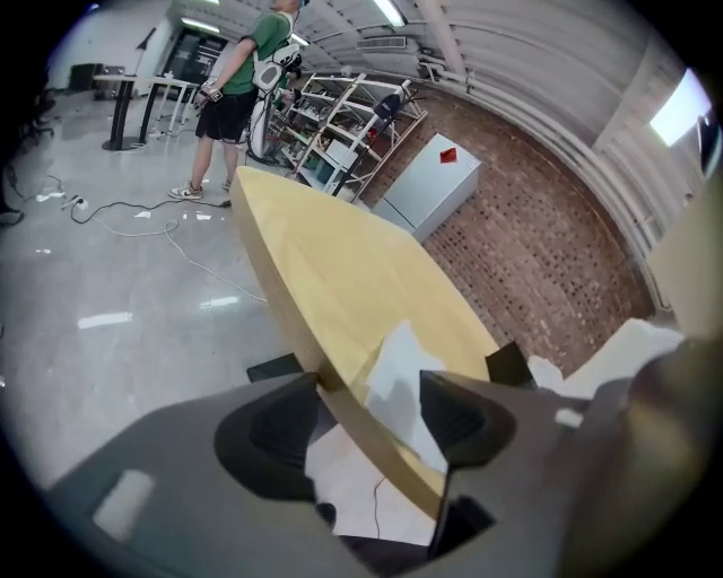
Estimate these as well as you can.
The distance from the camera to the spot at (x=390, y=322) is 163 millimetres.
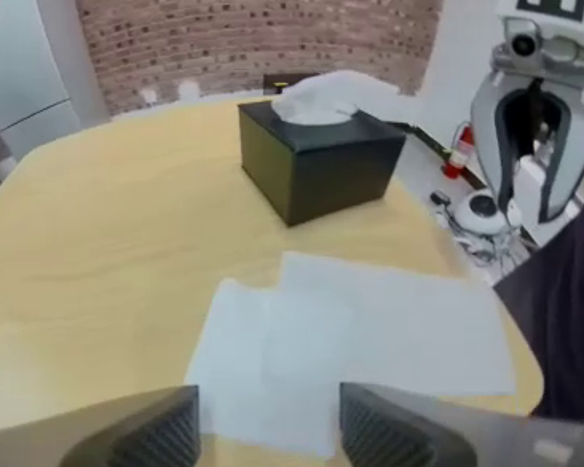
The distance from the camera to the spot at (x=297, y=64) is 1663 millimetres.
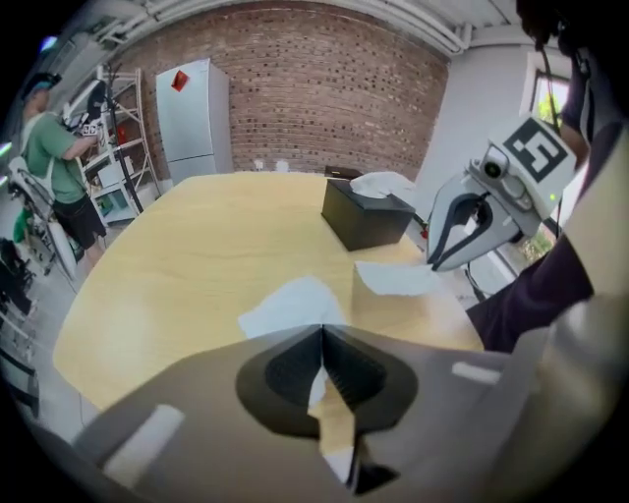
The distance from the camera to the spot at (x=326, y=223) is 264 millimetres.
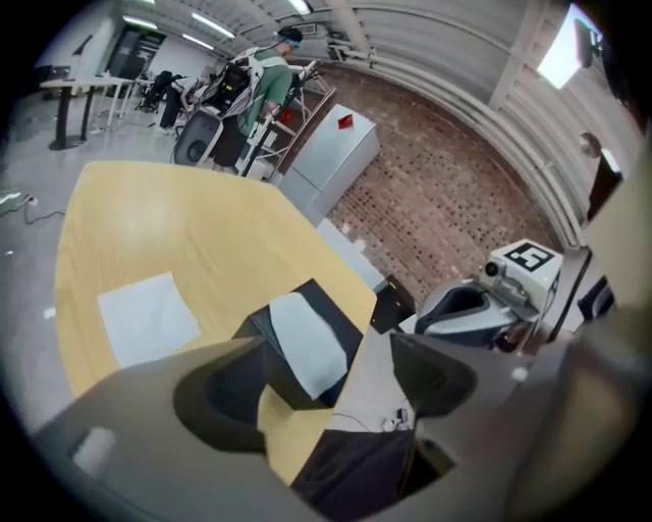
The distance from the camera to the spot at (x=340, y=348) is 159 millimetres.
